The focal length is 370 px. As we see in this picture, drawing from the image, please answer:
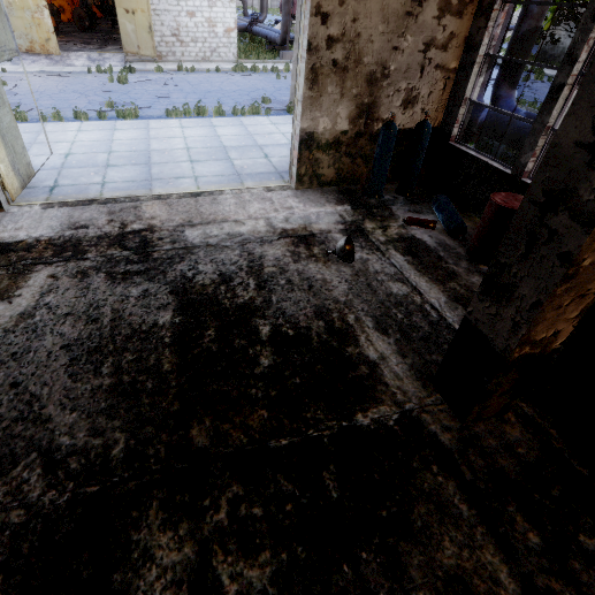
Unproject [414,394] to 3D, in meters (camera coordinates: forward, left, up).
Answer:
(4.14, -1.25, -1.03)

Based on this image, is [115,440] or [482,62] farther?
[482,62]

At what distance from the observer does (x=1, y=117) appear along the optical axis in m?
6.31

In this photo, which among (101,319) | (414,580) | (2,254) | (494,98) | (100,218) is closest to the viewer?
(414,580)

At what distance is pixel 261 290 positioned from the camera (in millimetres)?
5236

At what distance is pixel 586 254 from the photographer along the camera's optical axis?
2.60 meters

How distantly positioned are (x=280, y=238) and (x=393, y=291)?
2.11 metres

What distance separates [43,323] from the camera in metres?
4.37

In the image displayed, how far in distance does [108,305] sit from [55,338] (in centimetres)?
74

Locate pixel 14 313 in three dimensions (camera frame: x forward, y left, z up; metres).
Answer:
(4.45, 3.62, -0.20)

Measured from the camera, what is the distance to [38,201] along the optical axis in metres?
6.64

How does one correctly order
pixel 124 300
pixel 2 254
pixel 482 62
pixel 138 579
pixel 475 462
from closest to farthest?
pixel 138 579, pixel 475 462, pixel 124 300, pixel 2 254, pixel 482 62

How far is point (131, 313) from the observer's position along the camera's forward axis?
4647 millimetres

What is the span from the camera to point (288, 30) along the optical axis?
21680mm

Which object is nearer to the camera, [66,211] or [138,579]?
[138,579]

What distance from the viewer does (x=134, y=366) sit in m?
4.03

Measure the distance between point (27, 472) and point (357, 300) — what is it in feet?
13.5

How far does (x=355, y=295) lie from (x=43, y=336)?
4.05 metres

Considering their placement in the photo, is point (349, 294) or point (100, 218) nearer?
point (349, 294)

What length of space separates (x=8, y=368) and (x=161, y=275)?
217 cm

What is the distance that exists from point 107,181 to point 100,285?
13.1ft

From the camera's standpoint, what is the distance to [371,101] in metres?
7.25

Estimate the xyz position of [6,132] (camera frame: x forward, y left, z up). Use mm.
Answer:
(6435, 5490, 3111)
